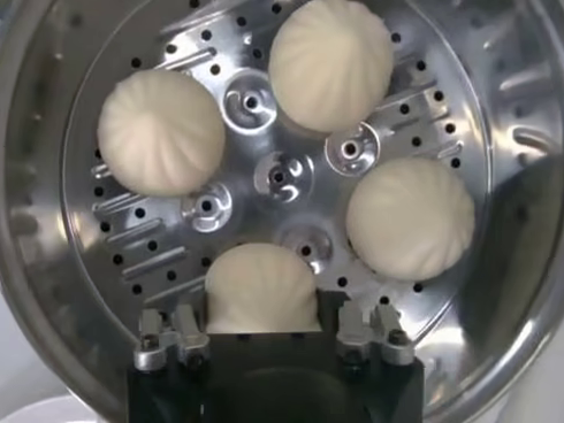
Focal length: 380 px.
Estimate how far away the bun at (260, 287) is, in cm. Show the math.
Physical size: about 6.7 cm
Edge pixels: (205, 289), (315, 286)
Size in the image = sqrt((315 - 205)^2 + (289 - 286)^2) = 110 px
Distance = focal length * physical size / size in the image = 380 * 6.7 / 110 = 23.1 cm
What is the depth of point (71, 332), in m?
0.197
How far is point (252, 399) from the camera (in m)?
0.127
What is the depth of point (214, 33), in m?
0.251
